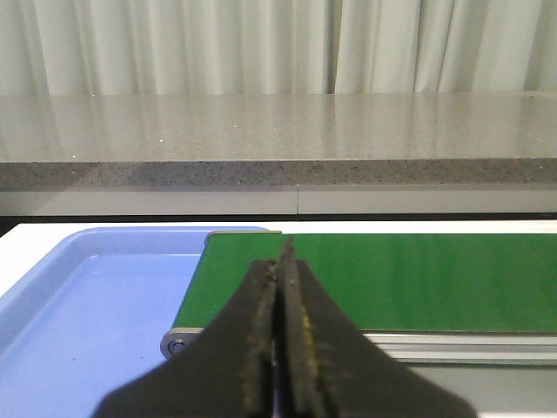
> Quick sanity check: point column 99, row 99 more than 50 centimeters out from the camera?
yes
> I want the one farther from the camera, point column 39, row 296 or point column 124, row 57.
point column 124, row 57
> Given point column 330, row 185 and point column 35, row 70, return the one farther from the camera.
point column 35, row 70
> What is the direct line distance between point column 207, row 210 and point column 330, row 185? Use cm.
18.6 centimeters
